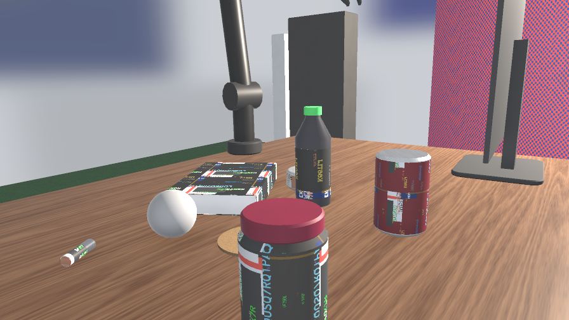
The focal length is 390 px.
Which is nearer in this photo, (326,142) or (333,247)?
(333,247)

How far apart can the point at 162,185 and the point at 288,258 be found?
0.584m

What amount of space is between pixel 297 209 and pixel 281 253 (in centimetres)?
4.5

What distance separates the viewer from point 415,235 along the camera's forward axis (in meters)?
0.525

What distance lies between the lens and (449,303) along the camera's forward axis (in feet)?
1.225

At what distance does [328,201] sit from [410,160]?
0.641 ft

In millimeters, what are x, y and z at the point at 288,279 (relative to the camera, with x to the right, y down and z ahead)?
(3, 87, 281)

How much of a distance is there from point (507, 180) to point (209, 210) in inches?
23.06

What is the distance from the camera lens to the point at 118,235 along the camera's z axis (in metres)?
0.548

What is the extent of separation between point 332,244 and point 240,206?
0.582 feet

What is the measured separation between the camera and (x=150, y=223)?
51.4 centimetres

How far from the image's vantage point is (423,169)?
505mm

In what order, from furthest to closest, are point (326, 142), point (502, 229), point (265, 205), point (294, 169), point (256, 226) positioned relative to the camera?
point (294, 169) → point (326, 142) → point (502, 229) → point (265, 205) → point (256, 226)

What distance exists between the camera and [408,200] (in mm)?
510

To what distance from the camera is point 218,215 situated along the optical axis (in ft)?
2.036

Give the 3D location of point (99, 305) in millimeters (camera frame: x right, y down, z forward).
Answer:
(-183, 144, 380)

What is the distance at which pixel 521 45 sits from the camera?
783mm

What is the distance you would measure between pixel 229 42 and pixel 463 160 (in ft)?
2.221

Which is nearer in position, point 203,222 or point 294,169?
point 203,222

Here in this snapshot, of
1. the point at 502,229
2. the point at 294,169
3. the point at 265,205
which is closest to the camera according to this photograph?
the point at 265,205

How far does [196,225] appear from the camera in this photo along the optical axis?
58.0 cm

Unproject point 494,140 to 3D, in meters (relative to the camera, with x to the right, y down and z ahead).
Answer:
(0.360, -0.034, 0.662)
